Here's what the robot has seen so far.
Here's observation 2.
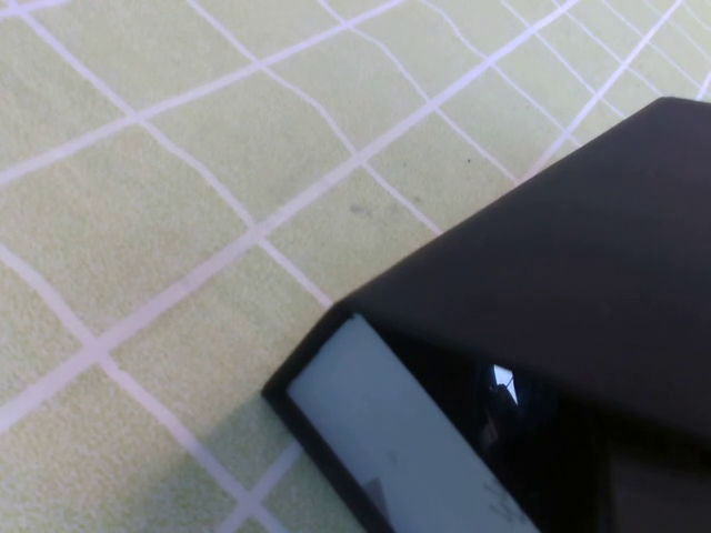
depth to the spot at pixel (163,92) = 16.8 centimetres
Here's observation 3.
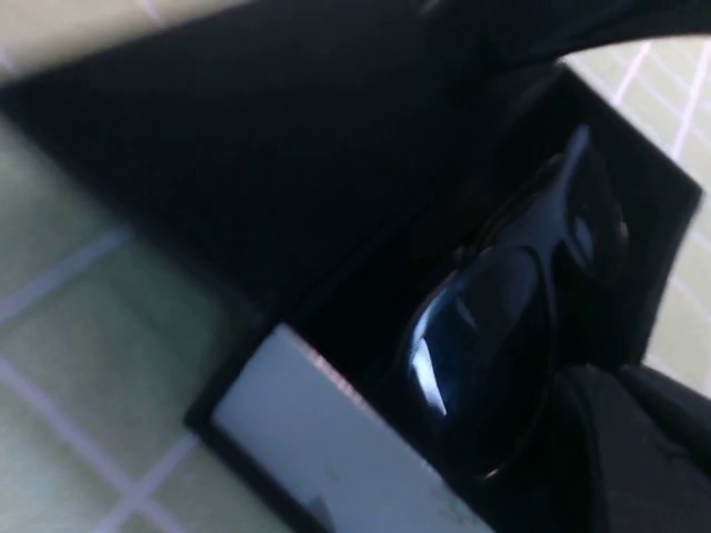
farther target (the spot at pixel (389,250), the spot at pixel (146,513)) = The spot at pixel (389,250)
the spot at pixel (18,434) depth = 11.0 centimetres
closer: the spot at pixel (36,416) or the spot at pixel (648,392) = The spot at pixel (648,392)
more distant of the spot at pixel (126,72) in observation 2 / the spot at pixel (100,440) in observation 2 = The spot at pixel (126,72) in observation 2
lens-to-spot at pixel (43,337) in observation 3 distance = 12.0 centimetres
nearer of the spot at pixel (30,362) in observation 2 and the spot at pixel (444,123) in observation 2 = The spot at pixel (30,362) in observation 2
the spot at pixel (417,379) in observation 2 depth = 10.7 centimetres
